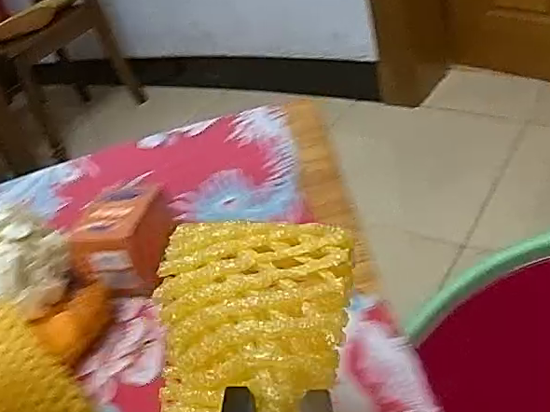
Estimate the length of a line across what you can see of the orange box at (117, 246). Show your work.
True size: about 5.9 cm
Edge pixels: (106, 285), (135, 185)
Size in the image = sqrt((135 - 106)^2 + (285 - 185)^2) = 104 px
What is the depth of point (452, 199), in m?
1.184
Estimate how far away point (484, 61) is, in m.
1.527
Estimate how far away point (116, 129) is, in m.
1.859
